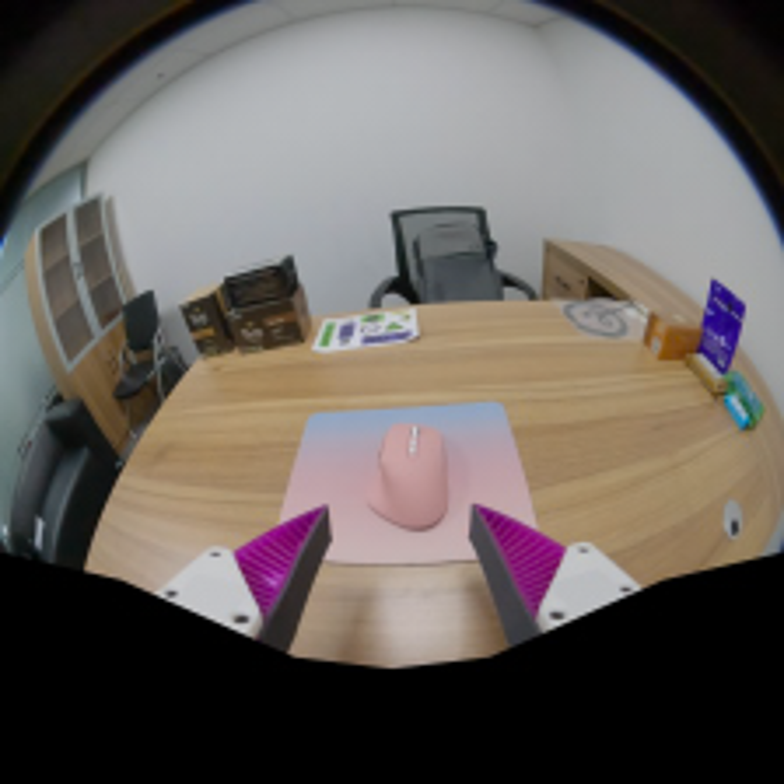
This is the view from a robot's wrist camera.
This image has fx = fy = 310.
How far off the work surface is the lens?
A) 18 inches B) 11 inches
B
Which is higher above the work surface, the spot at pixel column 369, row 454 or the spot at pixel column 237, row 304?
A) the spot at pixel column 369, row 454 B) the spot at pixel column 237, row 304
B
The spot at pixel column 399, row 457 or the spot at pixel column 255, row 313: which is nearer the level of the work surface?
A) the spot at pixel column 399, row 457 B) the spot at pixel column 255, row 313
A
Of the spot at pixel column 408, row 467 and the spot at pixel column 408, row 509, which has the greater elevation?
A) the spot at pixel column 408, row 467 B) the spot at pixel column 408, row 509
A
